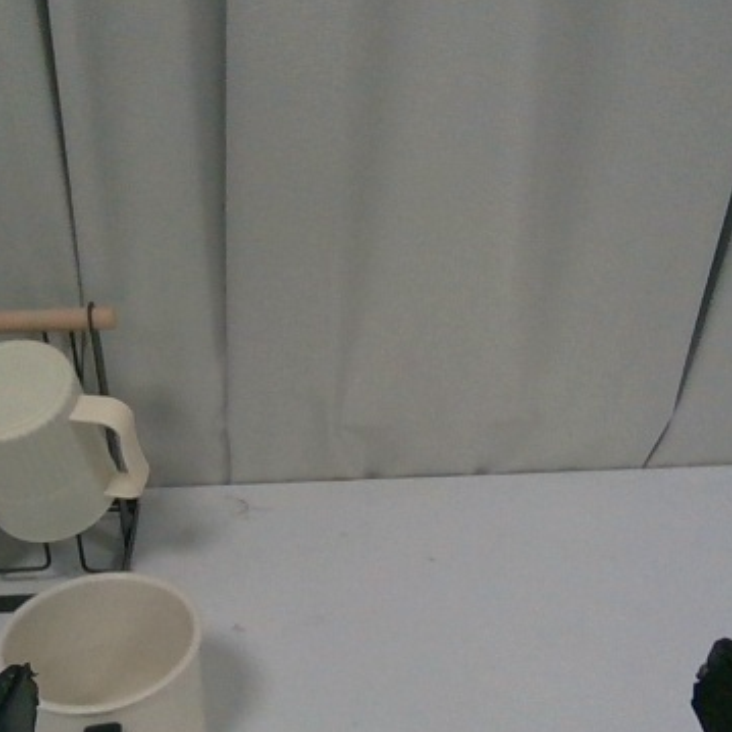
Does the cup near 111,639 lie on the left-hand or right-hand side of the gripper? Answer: left
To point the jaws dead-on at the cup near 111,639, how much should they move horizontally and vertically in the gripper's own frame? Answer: 9.1 centimeters left and 21.1 centimeters down
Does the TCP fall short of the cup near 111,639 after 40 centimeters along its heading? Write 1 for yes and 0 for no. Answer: 0
